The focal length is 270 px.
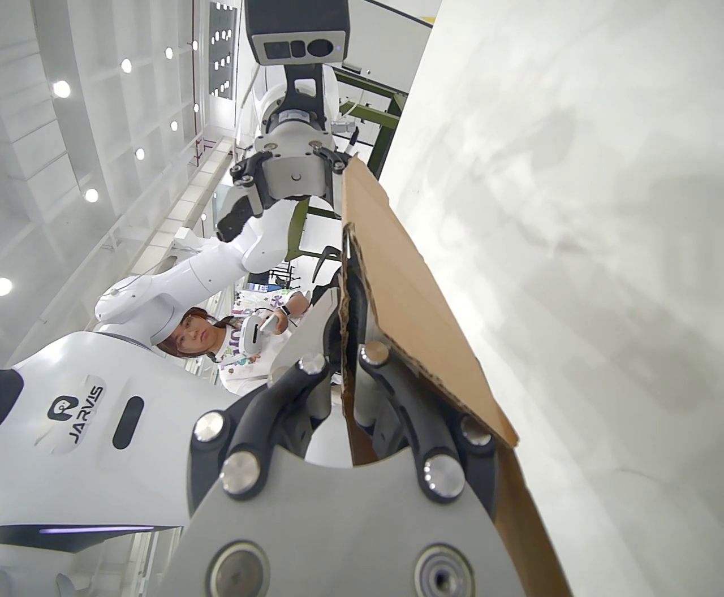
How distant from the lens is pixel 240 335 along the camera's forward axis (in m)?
1.002

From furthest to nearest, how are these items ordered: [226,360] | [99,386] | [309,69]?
[226,360] → [99,386] → [309,69]

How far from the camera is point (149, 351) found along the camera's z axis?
44.1cm

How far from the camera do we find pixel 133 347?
0.421m

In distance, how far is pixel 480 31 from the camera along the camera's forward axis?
330 millimetres

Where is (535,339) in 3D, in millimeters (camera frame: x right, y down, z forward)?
(156, 48, 225)

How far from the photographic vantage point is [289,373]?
0.080 m

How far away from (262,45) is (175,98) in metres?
7.492

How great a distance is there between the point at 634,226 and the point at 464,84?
309mm

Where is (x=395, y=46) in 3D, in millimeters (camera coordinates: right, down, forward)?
(206, -1205, 1307)

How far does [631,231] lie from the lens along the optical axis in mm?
163

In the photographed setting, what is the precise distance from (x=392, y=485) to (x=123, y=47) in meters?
6.671

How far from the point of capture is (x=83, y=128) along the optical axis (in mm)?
3735

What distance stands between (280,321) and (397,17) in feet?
5.011

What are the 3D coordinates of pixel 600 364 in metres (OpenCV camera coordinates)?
(0.170, 0.056, 0.173)

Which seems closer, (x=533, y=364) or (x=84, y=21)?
(x=533, y=364)

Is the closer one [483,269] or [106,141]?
[483,269]

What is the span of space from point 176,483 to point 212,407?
0.382 ft

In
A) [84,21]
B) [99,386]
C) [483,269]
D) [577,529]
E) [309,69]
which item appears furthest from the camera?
[84,21]

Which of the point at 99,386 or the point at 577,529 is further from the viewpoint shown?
the point at 99,386

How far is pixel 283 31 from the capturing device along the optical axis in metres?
0.158

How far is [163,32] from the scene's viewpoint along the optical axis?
4.628 metres

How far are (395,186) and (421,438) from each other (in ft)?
1.833
